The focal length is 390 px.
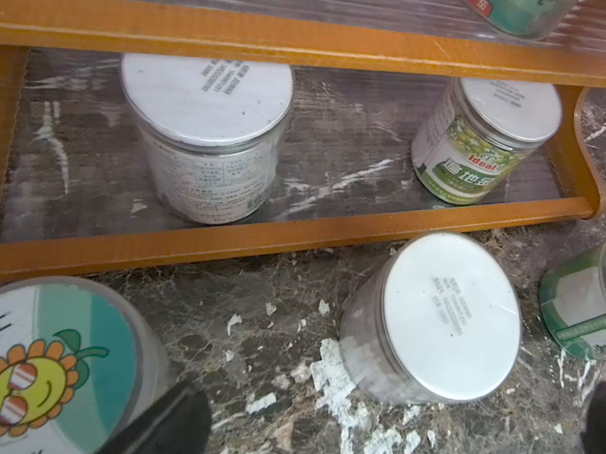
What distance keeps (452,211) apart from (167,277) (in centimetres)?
21.7

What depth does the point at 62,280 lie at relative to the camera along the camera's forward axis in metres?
0.204

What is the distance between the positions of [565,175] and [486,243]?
0.426 ft

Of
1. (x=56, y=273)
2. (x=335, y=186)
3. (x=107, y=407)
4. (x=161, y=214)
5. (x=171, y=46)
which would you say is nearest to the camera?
(x=171, y=46)

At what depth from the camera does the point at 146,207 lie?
30.7 centimetres

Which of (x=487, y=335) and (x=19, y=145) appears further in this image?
(x=19, y=145)

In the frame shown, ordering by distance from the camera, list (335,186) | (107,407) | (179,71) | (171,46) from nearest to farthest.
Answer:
(171,46) → (107,407) → (179,71) → (335,186)

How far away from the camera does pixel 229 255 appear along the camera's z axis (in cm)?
28.4

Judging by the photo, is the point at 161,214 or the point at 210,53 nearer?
the point at 210,53

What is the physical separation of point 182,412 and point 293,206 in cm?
23.3

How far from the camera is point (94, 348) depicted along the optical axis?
7.74 inches

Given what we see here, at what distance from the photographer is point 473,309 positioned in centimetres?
20.8

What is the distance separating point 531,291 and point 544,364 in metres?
0.057

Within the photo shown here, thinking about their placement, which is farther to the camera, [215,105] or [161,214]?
[161,214]

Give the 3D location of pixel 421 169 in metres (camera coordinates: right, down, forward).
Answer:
(0.101, -0.046, 0.320)

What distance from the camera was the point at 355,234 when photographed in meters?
0.297

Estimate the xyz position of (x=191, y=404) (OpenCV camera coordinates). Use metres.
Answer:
(-0.022, 0.035, 0.098)

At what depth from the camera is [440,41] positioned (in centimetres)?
19.2

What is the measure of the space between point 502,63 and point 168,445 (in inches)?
8.34

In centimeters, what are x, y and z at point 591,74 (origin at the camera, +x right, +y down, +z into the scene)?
(18.0, -8.9, 20.6)

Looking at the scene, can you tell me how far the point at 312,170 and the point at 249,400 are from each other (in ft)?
0.529

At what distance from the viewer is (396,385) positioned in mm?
218

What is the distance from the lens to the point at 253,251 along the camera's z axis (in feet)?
0.935
